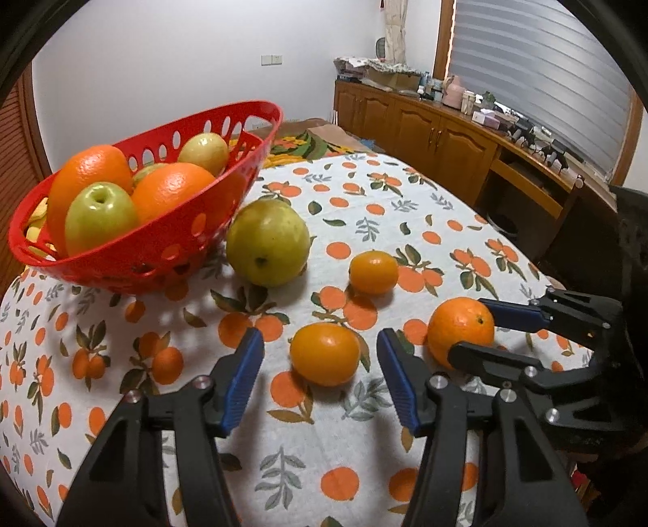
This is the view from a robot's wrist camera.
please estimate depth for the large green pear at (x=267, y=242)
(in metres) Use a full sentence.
Relative to the camera, the large green pear at (x=267, y=242) sits at a depth of 0.145 m.
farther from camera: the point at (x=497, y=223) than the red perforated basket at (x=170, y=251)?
yes
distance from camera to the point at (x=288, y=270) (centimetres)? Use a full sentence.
The distance between the lens and the point at (x=288, y=270) is 15.8 cm.
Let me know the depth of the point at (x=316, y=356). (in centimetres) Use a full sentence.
The camera sees the point at (x=316, y=356) at a depth of 11.9 cm.
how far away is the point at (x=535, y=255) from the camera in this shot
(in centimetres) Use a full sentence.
The z-distance from the camera to the point at (x=535, y=255) is 113.5 cm.
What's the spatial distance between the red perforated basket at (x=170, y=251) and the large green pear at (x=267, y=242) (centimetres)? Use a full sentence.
The distance from the red perforated basket at (x=170, y=251) to the large green pear at (x=267, y=242) is 5.8 cm.
